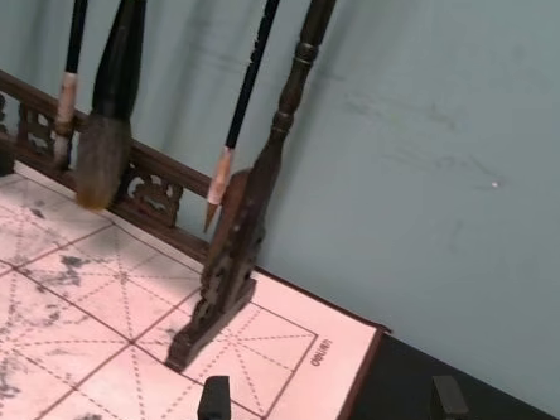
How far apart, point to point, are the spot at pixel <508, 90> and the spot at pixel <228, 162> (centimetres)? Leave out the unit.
20.5
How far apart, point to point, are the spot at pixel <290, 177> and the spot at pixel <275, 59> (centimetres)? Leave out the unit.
9.5
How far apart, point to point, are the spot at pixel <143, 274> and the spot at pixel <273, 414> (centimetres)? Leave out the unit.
15.4
